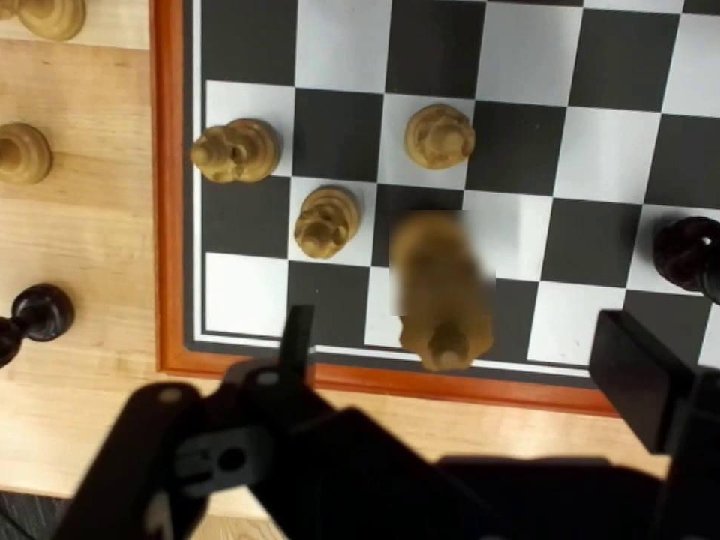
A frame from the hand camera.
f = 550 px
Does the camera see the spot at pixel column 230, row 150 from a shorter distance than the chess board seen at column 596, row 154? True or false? true
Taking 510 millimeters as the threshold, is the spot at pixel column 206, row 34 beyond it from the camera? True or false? false
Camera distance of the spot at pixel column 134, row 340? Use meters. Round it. 0.30
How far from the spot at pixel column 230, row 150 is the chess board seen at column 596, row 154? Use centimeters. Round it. 16
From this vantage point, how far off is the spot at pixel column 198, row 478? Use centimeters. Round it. 11
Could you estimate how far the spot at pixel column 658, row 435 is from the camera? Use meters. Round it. 0.13
